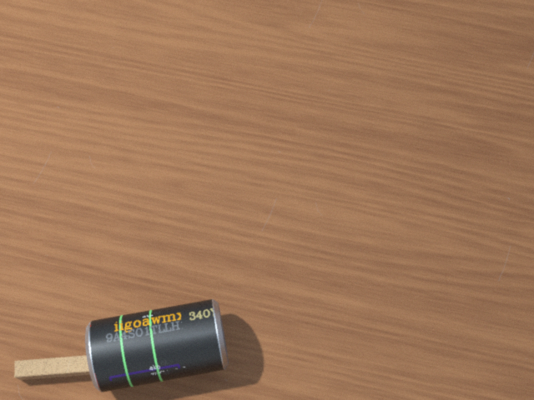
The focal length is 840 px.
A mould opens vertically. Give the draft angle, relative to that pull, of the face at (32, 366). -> 90 degrees
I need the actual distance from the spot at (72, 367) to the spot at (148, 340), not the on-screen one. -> 0.090 metres
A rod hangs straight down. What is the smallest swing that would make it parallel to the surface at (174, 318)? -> 61 degrees
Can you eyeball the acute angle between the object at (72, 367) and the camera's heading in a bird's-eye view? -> 87 degrees
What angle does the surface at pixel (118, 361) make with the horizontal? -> 24 degrees
